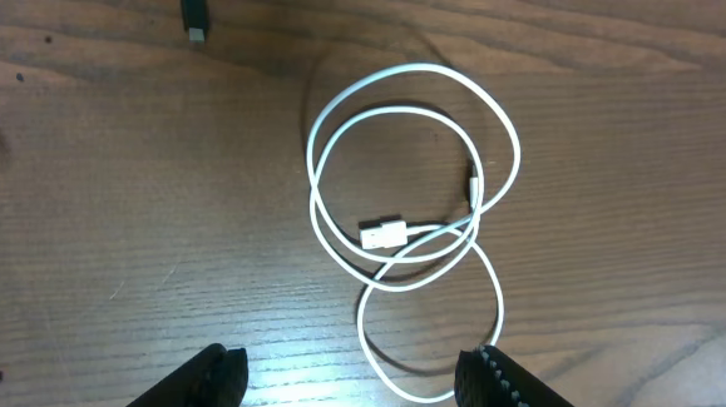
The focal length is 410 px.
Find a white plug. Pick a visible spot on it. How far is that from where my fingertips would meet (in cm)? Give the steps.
Where the fingertips would meet: at (348, 370), depth ≈ 9.5 cm
White plug: at (388, 236), depth ≈ 22.7 cm
Forward = object depth - fingertip depth = 22.7 - 9.5 = 13.2 cm
Right of the fingertips ≈ 2.0 cm
Down from the fingertips ≈ -2.8 cm
Total distance = √(forward² + right² + down²) = √(13.2² + 2.0² + (-2.8)²) = 13.6 cm
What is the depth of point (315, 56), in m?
0.216
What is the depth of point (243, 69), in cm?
20.9
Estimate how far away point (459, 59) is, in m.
0.234
